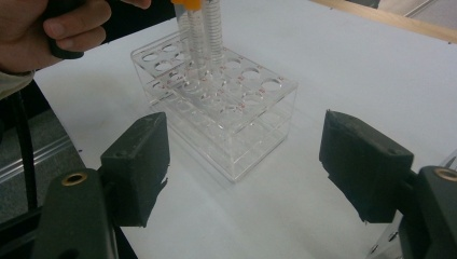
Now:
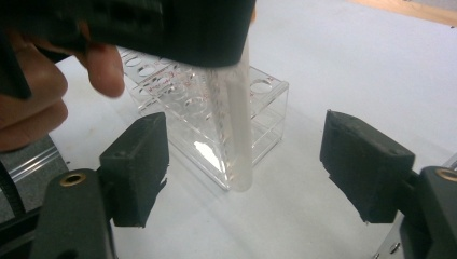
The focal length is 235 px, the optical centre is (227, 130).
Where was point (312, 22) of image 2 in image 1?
[317, 31]
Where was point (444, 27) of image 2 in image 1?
[442, 43]
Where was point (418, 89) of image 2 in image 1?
[417, 97]
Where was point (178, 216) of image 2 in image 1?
[186, 204]
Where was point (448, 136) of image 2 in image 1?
[445, 142]
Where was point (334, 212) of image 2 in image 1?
[336, 206]
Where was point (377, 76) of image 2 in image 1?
[379, 84]
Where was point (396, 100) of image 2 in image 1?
[396, 107]
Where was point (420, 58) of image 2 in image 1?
[420, 70]
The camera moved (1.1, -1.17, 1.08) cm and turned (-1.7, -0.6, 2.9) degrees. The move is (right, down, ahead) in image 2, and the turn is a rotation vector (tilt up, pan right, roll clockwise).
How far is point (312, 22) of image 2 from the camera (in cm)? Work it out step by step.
Match in image 1: (317, 31)
Lens distortion: small
Without the rotation = (317, 31) rotated by (1.7, 0.6, -2.9) degrees = (316, 18)
Shift in x = 316 − 312 = 4 px, too small to triangulate
Depth by eye ≈ 37.6 cm
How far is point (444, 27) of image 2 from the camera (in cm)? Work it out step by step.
Match in image 1: (442, 43)
Lens distortion: small
Without the rotation = (442, 43) rotated by (1.7, 0.6, -2.9) degrees = (444, 23)
Shift in y = 23 − 27 = -4 px, too small to triangulate
Depth by eye ≈ 33.2 cm
